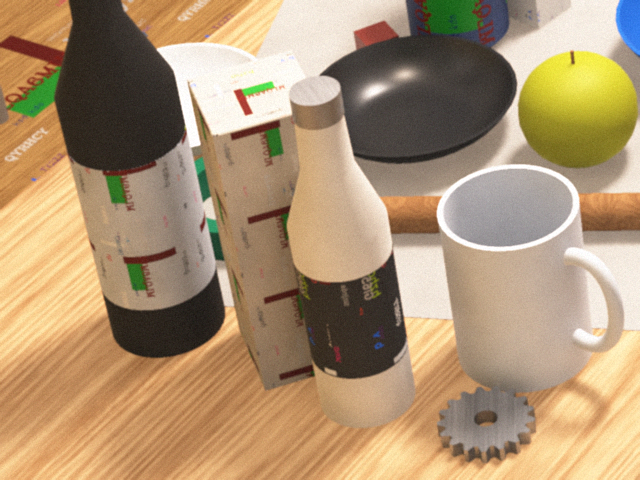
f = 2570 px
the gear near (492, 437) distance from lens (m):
1.54
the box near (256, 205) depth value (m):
1.54
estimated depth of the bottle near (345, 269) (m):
1.50
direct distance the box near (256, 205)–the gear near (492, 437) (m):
0.20
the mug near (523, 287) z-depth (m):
1.53
